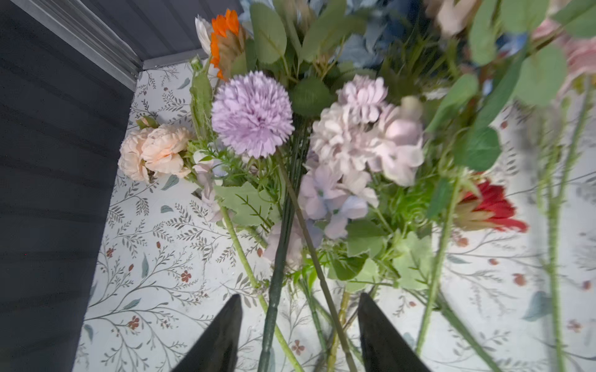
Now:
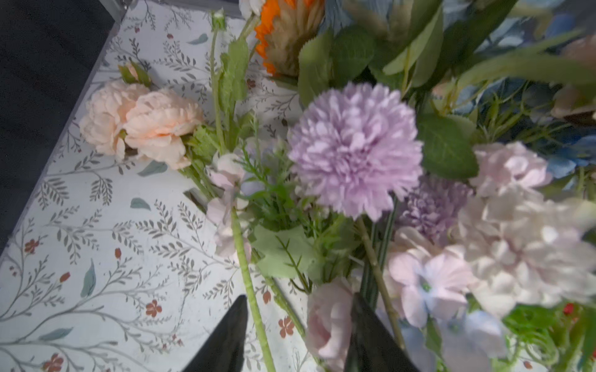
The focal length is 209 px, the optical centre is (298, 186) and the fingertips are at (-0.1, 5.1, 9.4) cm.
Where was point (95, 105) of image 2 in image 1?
[123, 149]
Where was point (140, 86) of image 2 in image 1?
[148, 129]
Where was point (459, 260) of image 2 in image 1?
[328, 165]
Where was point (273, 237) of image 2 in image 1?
[234, 195]
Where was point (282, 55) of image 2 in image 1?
[229, 74]
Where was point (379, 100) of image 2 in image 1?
[243, 79]
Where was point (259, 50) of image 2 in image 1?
[219, 76]
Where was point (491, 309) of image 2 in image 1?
[356, 191]
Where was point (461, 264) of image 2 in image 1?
[330, 167]
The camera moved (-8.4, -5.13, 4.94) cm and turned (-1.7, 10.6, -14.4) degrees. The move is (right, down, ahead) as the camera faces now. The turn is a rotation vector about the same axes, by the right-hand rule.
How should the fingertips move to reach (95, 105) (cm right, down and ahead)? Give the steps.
Same point in image 1: (123, 149)
Lens distortion: small
Without the rotation = (123, 149) rotated by (1.7, -10.6, 14.4) degrees = (62, 78)
Shift in x = 62 - 95 = -33 px
Pixels from centre = 62 - 298 = -236 px
Depth = (focal length * move right - pixels from centre * move ahead) / shift = (209 * (-8.4) - (-236) * 4.94) / (-33) = (-1755.6 - (-1165.84)) / (-33) = -589.76 / (-33) = 17.9 cm
Right of the camera: about -17.5 cm
Down from the camera: about -6.5 cm
From the fingertips = (right, down, depth) - fingertips = (-17.5, -6.5, 17.9) - (-0.1, 5.1, 9.4) = (-17.4, -11.6, 8.5) cm
If I closed now, would that point be between the fingertips? no
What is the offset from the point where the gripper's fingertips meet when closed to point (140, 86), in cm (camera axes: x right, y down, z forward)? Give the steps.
Same point in image 1: (148, 129)
Lens distortion: small
Without the rotation = (148, 129) rotated by (1.7, -10.6, 14.4) degrees = (102, 65)
Shift in x = 102 - 140 = -38 px
Pixels from centre = 102 - 298 = -196 px
Depth = (focal length * move right - pixels from centre * move ahead) / shift = (209 * (-8.4) - (-196) * 4.94) / (-38) = (-1755.6 - (-968.24)) / (-38) = -787.36 / (-38) = 20.7 cm
Right of the camera: about -15.7 cm
Down from the camera: about -9.3 cm
From the fingertips = (right, down, depth) - fingertips = (-15.7, -9.3, 20.7) - (-0.1, 5.1, 9.4) = (-15.6, -14.4, 11.3) cm
If I closed now, would that point be between the fingertips? no
